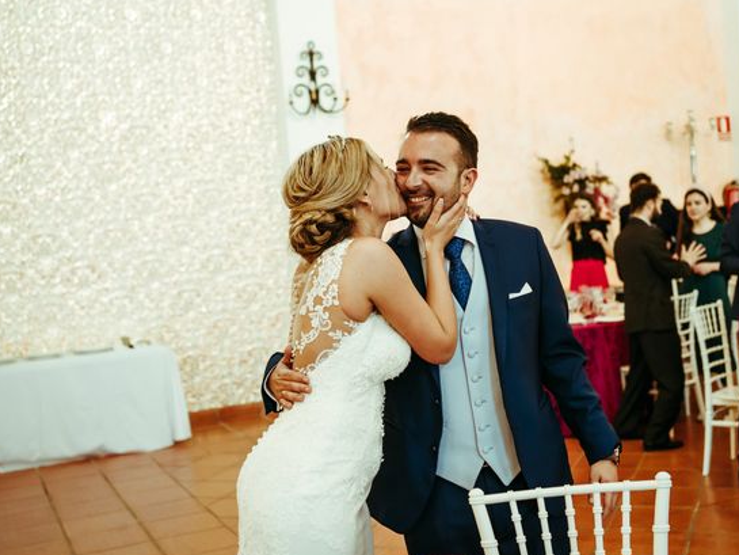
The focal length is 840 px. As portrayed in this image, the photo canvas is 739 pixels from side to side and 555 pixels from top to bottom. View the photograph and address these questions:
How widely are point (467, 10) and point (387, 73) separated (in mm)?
1233

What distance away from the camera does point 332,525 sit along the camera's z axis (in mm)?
1895

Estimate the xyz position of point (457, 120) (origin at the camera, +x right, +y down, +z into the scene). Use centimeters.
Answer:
(22, -40, 212)

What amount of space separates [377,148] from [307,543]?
22.8 feet

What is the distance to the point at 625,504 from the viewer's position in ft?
5.50

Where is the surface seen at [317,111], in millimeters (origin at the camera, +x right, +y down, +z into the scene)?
(-448, -1439, 7289)

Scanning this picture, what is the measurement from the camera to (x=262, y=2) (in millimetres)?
7445

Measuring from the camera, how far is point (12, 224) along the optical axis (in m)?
6.73

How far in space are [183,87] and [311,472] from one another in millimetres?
5876

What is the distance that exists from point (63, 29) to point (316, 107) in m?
2.15

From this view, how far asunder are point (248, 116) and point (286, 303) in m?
1.70

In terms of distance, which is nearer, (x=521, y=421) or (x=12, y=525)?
(x=521, y=421)

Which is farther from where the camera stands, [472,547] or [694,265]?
[694,265]

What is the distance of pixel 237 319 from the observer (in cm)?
744

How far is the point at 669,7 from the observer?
9.59 metres

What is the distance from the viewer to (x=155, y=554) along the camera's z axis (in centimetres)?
409

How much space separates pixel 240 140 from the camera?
24.3 feet

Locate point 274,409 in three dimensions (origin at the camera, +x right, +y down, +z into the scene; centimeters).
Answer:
(-25, 35, 222)

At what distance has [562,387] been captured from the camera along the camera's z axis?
2063mm

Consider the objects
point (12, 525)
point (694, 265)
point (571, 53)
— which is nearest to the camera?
point (12, 525)

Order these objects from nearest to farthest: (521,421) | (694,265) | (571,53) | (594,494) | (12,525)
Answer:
(594,494)
(521,421)
(12,525)
(694,265)
(571,53)

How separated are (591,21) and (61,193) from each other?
20.0ft

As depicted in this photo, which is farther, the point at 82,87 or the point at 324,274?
the point at 82,87
